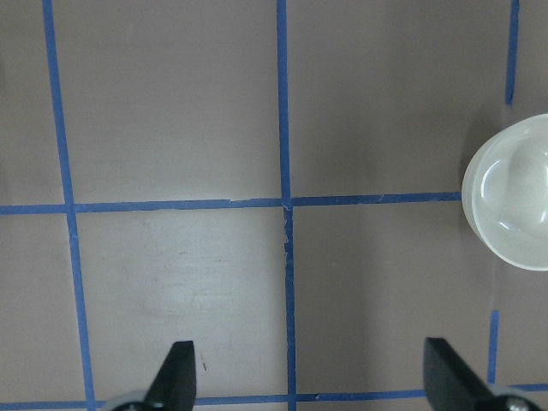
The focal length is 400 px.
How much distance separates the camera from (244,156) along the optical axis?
0.431m

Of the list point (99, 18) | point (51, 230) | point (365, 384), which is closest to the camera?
point (99, 18)

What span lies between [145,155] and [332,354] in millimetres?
312

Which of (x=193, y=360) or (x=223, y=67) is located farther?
(x=223, y=67)

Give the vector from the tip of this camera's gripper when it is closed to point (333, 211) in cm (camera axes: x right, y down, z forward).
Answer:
(5.1, -5.3, 28.2)

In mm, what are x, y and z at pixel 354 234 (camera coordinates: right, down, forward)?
(87, 30, 447)

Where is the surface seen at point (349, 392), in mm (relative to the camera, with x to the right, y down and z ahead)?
(88, 223, 476)

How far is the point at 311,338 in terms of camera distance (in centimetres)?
46.5

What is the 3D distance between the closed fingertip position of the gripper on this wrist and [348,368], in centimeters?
34.7

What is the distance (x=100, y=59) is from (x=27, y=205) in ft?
0.583

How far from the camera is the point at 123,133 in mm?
426

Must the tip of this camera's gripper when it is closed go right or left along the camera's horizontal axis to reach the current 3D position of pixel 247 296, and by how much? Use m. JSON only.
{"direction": "left", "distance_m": 0.046}

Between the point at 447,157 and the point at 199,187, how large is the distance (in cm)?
27.4

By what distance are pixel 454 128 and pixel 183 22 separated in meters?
0.308

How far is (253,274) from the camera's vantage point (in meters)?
0.452

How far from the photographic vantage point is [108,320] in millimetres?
457

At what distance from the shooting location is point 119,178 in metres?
0.433

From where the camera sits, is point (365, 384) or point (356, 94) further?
point (365, 384)

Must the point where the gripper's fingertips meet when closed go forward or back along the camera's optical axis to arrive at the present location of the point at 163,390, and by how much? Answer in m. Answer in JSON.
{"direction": "back", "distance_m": 0.047}

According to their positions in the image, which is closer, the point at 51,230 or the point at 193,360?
the point at 193,360

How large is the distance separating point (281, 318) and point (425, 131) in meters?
0.264

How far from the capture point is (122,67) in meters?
0.415

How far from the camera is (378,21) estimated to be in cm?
41.3

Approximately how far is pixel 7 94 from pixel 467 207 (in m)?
0.487

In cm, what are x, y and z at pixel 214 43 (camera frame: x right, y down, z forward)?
(-6.4, -17.1, 41.3)

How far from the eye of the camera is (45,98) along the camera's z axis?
419mm

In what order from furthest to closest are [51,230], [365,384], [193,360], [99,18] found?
[365,384] > [51,230] > [99,18] > [193,360]
